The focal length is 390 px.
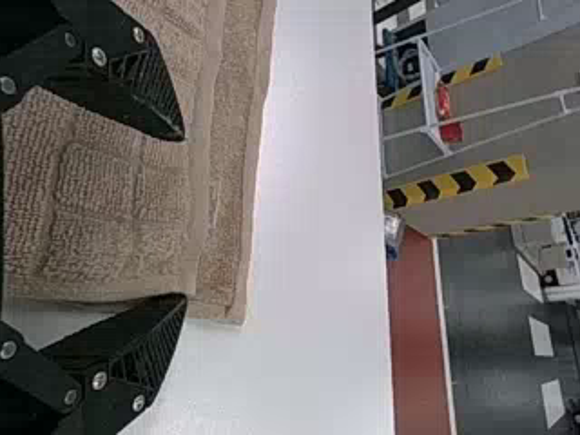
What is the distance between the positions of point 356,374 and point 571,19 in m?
2.29

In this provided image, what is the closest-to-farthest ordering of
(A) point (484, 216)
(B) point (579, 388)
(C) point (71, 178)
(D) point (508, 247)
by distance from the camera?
(C) point (71, 178), (A) point (484, 216), (D) point (508, 247), (B) point (579, 388)

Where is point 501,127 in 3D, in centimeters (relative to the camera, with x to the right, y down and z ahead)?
(106.2, -45.3, 187.1)

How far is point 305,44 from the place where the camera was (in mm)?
349

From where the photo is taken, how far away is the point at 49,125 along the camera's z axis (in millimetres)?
174

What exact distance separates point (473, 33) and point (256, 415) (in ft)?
7.90

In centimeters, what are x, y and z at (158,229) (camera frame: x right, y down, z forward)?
(-6.4, 0.6, 20.1)

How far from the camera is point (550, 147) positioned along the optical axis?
169.5cm

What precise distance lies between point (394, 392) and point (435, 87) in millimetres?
1575

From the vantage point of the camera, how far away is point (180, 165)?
0.22 m

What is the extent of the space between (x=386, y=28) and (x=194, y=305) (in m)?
2.94

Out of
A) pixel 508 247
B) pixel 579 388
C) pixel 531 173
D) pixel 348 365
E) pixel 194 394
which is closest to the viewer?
pixel 194 394

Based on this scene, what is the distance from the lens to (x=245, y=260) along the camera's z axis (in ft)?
0.75

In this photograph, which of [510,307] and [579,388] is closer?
[510,307]

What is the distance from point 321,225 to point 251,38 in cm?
14.7

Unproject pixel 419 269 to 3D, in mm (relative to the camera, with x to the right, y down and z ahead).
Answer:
(875, 348, 2579)

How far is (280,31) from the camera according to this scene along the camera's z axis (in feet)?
1.06

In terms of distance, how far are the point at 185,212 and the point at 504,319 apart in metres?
4.90

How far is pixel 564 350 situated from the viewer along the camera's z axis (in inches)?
300.63

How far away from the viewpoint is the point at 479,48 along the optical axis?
2.06 metres

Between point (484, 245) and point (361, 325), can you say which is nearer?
point (361, 325)

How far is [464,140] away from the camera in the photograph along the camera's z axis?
1.97 m

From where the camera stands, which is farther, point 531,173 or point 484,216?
point 484,216
